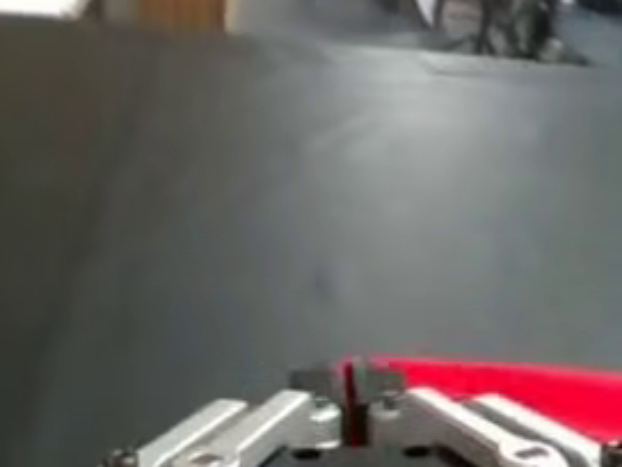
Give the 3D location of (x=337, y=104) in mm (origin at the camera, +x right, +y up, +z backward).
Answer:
(16, 79, -456)

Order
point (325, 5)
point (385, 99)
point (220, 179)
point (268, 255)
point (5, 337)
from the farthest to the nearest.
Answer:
point (325, 5) → point (385, 99) → point (220, 179) → point (268, 255) → point (5, 337)

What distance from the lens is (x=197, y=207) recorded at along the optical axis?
1.141 feet

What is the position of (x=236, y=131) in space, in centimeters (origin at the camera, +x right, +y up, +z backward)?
(-4.1, 5.6, -41.3)

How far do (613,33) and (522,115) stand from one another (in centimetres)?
316.4

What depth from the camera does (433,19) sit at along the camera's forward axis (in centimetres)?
310.7

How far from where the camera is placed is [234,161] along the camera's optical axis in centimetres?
38.6

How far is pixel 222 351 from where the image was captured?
0.27m

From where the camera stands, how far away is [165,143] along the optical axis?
39.4 centimetres

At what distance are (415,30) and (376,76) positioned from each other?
2.67m

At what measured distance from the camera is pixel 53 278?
29.3 cm

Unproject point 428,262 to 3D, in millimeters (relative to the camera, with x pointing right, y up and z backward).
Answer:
(52, -12, -334)

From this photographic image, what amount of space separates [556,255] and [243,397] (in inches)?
6.82

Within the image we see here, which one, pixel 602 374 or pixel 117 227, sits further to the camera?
pixel 117 227

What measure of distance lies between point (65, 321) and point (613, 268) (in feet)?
0.79

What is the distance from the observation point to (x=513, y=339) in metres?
0.30

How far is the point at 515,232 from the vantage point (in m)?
0.36

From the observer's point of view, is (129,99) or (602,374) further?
(129,99)

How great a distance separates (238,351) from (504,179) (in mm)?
199

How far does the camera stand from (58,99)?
41.8 centimetres

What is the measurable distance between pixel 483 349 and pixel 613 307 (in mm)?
71

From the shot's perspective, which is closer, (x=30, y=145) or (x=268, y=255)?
(x=268, y=255)

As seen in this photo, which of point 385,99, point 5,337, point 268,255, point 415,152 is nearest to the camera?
point 5,337
